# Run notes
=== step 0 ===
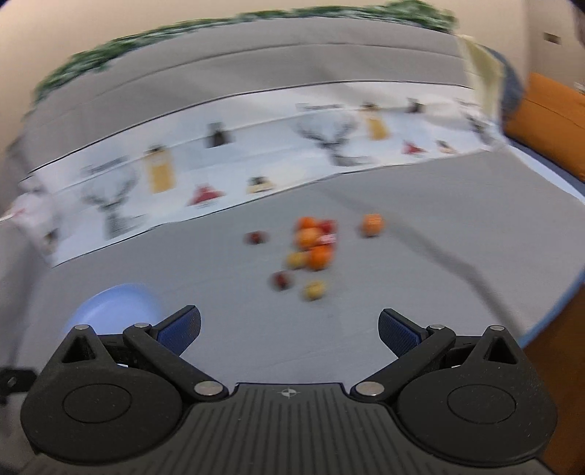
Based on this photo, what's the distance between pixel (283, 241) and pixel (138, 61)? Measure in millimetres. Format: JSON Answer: {"answer_mm": 613}
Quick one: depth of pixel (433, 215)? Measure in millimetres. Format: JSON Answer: {"answer_mm": 499}
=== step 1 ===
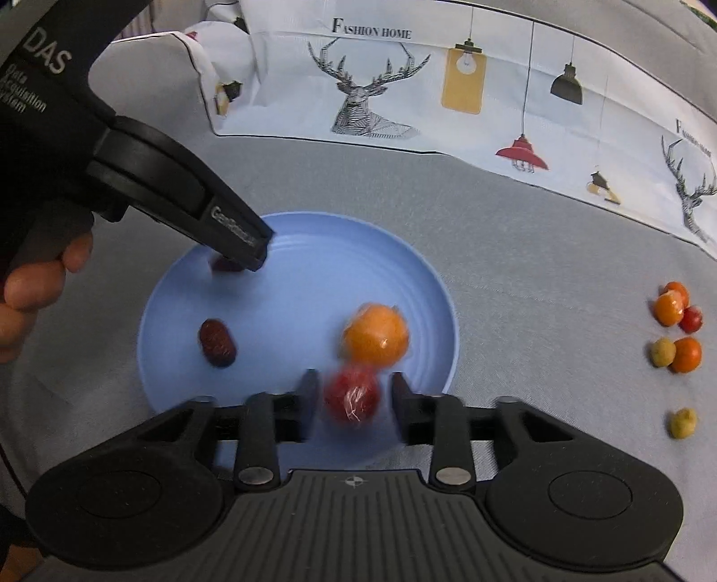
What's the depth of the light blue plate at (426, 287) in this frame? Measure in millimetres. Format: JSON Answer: {"answer_mm": 222}
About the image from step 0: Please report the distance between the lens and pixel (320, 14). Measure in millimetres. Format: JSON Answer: {"answer_mm": 630}
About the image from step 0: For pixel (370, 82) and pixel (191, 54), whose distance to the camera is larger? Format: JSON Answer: {"answer": "pixel (370, 82)"}
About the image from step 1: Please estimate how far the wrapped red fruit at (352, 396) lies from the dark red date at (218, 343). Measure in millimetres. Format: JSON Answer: {"answer_mm": 86}
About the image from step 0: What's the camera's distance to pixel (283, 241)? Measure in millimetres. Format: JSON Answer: {"answer_mm": 494}
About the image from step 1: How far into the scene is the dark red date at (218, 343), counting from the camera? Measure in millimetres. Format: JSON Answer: {"answer_mm": 186}
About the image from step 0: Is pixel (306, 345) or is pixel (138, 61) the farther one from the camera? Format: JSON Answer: {"answer": "pixel (138, 61)"}
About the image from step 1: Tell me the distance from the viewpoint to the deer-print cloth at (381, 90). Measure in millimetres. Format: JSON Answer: {"answer_mm": 434}
